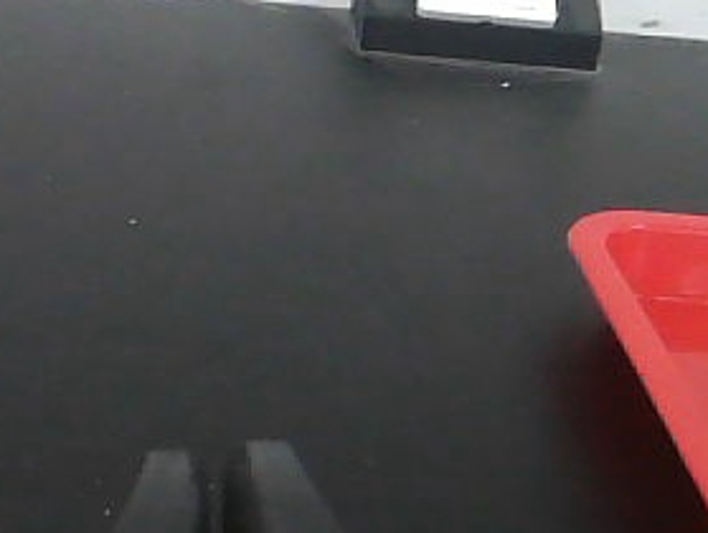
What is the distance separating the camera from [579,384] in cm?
46.2

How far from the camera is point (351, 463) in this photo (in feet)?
1.322

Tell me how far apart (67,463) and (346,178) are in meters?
0.257

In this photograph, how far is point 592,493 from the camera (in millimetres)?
406

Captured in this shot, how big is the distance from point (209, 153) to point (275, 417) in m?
0.220

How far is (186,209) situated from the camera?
1.806 feet

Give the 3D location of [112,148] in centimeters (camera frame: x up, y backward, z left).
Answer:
(5.7, -59.8, 11.6)

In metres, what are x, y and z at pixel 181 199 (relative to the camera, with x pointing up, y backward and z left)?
(0.030, -0.558, 0.077)

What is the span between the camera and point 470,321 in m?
0.493

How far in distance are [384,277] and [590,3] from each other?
1.157ft

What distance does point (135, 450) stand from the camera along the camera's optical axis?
1.288 ft

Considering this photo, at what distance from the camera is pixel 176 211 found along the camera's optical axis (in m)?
0.547

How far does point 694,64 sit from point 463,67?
0.163 metres

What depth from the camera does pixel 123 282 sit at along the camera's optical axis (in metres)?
0.484

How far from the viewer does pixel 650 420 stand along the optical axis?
44.7 cm

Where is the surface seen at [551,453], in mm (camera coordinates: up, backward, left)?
(-60, -422, -64)

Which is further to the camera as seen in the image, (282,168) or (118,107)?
(118,107)

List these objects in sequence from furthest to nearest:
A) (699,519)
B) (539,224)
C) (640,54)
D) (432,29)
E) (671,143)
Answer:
1. (640,54)
2. (432,29)
3. (671,143)
4. (539,224)
5. (699,519)

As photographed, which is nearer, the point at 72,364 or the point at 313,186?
the point at 72,364

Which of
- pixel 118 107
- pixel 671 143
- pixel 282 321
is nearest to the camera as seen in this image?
pixel 282 321

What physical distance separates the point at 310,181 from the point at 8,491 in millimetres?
265

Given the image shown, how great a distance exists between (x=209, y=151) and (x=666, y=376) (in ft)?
0.900

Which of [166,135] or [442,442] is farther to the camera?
[166,135]
